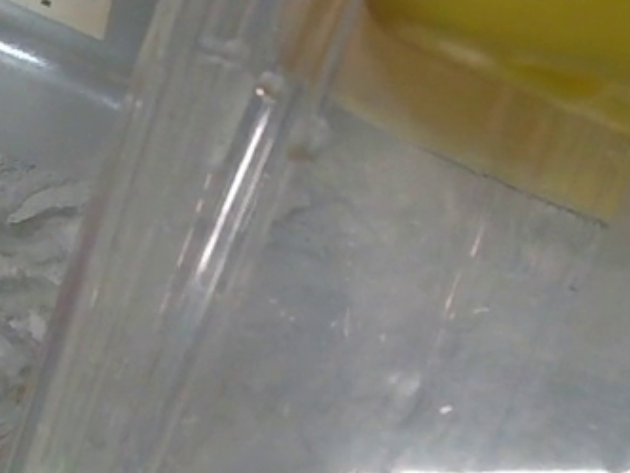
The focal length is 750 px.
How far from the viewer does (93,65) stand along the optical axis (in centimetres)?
18.8

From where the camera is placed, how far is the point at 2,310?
0.201 meters

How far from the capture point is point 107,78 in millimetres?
191

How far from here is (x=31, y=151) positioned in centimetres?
21.7

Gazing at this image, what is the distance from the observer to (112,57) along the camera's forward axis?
19.0cm

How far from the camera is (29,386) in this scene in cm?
19.1

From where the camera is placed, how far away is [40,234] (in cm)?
21.7

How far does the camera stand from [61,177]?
0.229m
